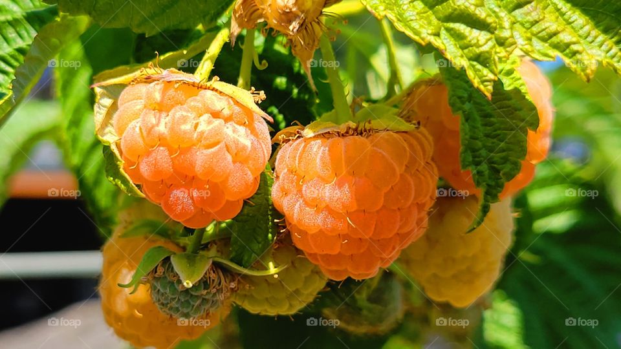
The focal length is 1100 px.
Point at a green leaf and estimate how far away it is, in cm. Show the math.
Location: (83, 138)
Edge pixels: (68, 43), (107, 235)
Apparent span = √((107 - 68)² + (235 - 43)²) = 196 px
Physical span ≈ 2.9 cm
Distance = focal length × physical span / apparent span = 1100 × 2.9 / 196 = 16.3 cm
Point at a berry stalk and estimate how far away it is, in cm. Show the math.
Location: (335, 83)
Edge pixels: (323, 35), (345, 121)
Apparent span = √((345 - 323)² + (121 - 35)²) = 89 px
Physical span ≈ 1.1 cm
Distance = focal length × physical span / apparent span = 1100 × 1.1 / 89 = 13.6 cm
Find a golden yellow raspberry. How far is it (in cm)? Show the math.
Location: (460, 251)
Edge pixels: (425, 292), (506, 199)
Apparent span = √((506 - 425)² + (292 - 199)²) = 123 px
Physical span ≈ 1.7 cm
Distance = focal length × physical span / apparent span = 1100 × 1.7 / 123 = 15.2 cm
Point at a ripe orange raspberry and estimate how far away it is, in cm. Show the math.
Location: (356, 197)
Edge pixels: (286, 219), (436, 171)
Apparent span = √((436 - 286)² + (219 - 171)²) = 157 px
Physical span ≈ 1.9 cm
Distance = focal length × physical span / apparent span = 1100 × 1.9 / 157 = 13.3 cm
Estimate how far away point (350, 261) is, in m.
0.132
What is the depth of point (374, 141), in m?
0.131
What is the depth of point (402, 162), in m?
0.131
